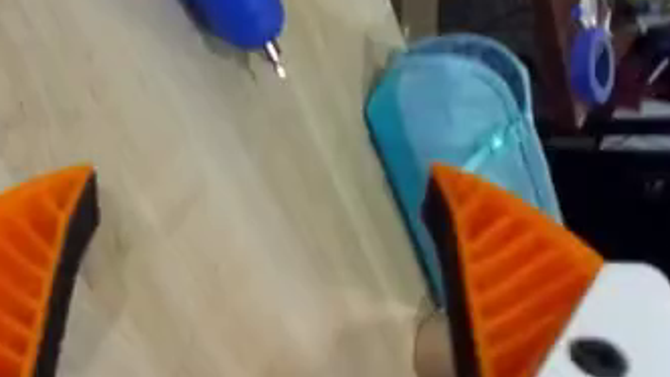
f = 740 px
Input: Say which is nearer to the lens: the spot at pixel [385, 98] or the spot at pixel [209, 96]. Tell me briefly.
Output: The spot at pixel [209, 96], I think.
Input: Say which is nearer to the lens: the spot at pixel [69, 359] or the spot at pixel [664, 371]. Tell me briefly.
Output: The spot at pixel [664, 371], I think.
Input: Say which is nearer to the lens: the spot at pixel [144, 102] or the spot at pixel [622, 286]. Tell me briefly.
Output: The spot at pixel [622, 286], I think.
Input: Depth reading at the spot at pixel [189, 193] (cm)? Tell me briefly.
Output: Around 22.4 cm.
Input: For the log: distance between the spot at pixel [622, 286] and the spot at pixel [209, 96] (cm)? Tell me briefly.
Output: Straight line: 11.7 cm.
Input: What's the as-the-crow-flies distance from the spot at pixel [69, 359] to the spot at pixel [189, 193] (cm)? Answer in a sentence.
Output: It's about 6.5 cm.
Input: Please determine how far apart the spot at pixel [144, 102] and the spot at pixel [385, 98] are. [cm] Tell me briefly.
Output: Approximately 11.5 cm.
